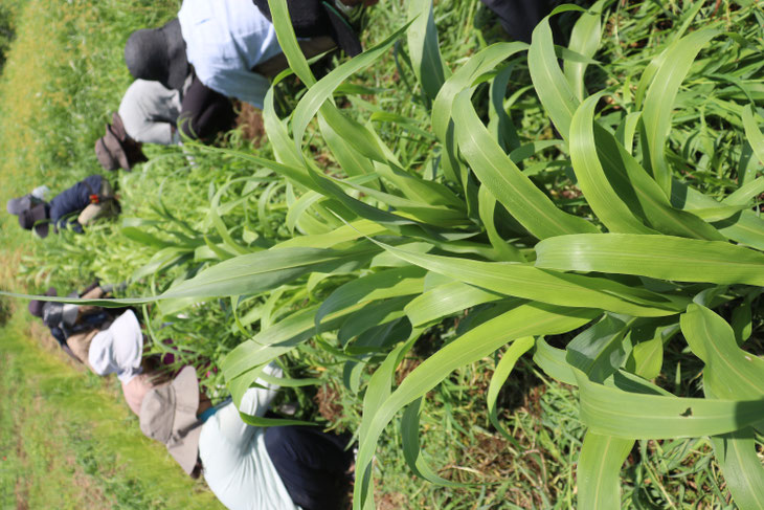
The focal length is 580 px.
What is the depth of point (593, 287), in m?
1.462
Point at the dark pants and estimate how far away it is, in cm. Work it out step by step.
Location: (204, 112)
Edges: (191, 85), (216, 134)
Size in pixels = √((216 - 191)² + (134 - 85)²) = 55 px
Physical size ≈ 30.4 cm
Depth = focal length × physical size / size in pixels = 580 × 30.4 / 55 = 320.6 cm
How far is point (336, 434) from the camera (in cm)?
295.3
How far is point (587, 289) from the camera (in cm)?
144.6
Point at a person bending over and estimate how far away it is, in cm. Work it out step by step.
Location: (69, 206)
Edges: (19, 223), (113, 194)
Size in pixels = √((113 - 19)² + (223 - 194)²) = 98 px
Physical size ≈ 74.0 cm
Depth = focal length × physical size / size in pixels = 580 × 74.0 / 98 = 438.0 cm
